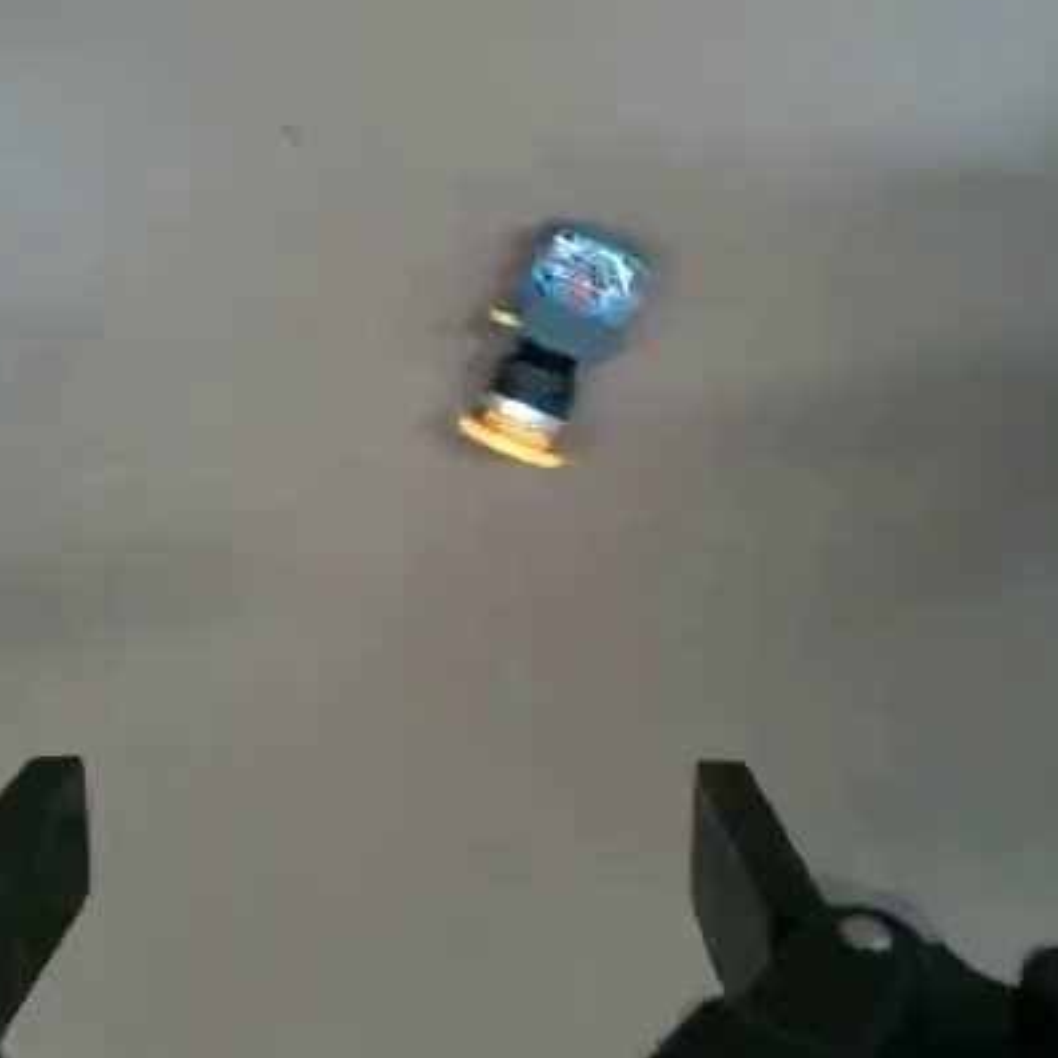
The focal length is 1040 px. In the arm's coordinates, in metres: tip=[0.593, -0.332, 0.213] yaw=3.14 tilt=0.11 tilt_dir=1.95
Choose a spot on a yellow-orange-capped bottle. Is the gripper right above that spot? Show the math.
Yellow-orange-capped bottle: pixel (554, 343)
Going straight down, the gripper lands at: (412, 450)
Offset right in the image: about 0.048 m
Offset up in the image: about 0.038 m
Image right, in the arm's axes = (cos(yaw), sin(yaw)) = (cos(3.14), sin(3.14)) = (-1.000, 0.002)
Image up, in the arm's axes = (-sin(yaw), cos(yaw)) = (-0.002, -1.000)
Move = offset right * image right + offset up * image up = 0.048 * (-1.000, 0.002) + 0.038 * (-0.002, -1.000) = (-0.048, -0.038) m
Goal = tip + move = (0.593, -0.332) + (-0.048, -0.038) = (0.545, -0.370) m
Distance to move = sqrt((-0.048)^2 + (-0.038)^2) = 0.061 m
Lined up (within 0.02 m)? 0.061 >= 0.02, so no
